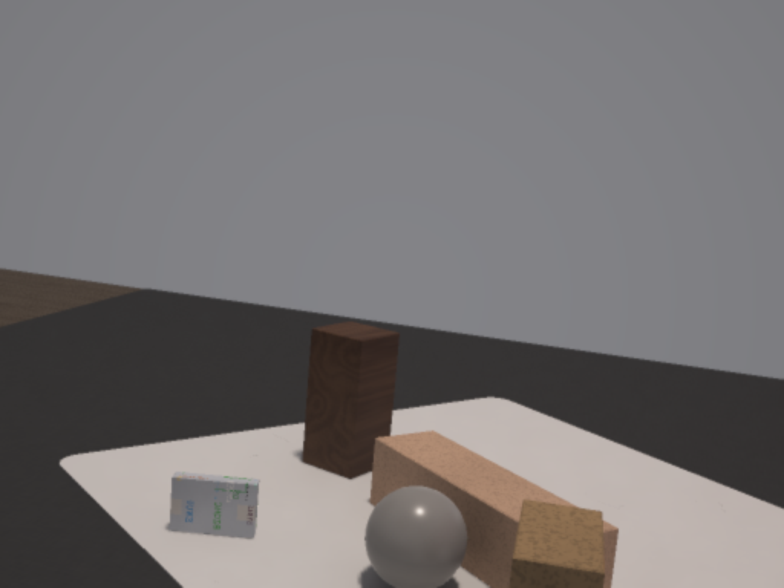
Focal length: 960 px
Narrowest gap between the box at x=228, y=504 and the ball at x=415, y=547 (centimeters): 8
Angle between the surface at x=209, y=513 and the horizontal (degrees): 90
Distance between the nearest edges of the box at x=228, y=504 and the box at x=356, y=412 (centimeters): 11
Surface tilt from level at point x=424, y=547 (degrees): 75
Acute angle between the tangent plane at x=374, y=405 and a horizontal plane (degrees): 90
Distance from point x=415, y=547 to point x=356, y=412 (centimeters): 19
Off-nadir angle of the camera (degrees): 80
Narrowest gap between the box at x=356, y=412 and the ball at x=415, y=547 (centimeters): 13
